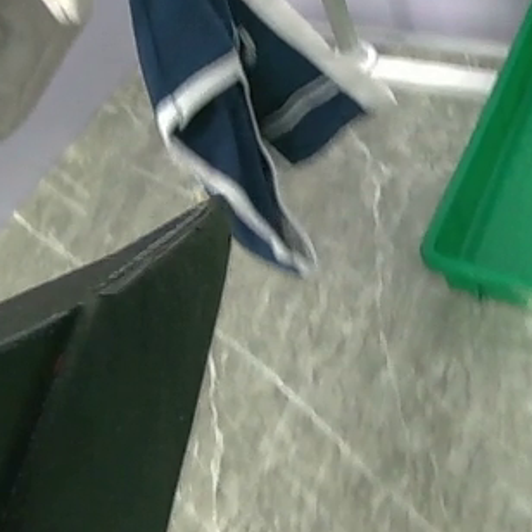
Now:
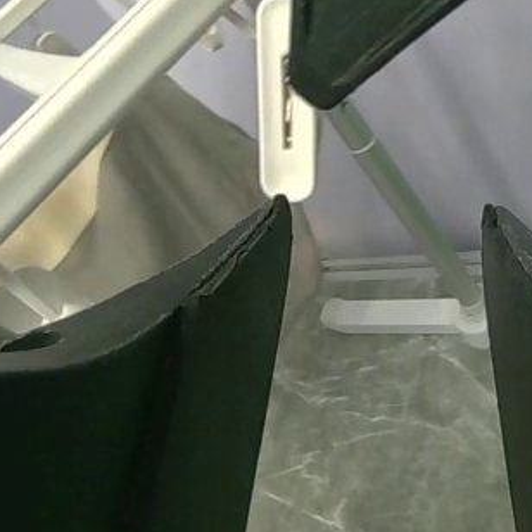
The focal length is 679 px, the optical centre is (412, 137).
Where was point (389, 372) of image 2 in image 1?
hidden
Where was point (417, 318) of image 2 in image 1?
hidden
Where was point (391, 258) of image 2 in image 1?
hidden
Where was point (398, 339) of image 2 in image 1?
hidden
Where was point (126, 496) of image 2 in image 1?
on the gripper
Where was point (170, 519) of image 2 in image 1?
on the gripper
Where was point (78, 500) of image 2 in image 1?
on the gripper
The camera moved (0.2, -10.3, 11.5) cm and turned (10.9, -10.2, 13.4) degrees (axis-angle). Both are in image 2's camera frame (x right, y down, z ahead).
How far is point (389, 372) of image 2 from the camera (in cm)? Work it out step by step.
In image 1: hidden, so can't triangulate
Depth by eye ≈ 66.6 cm
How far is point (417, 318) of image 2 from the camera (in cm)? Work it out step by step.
In image 1: hidden, so can't triangulate
Depth by eye ≈ 67.8 cm
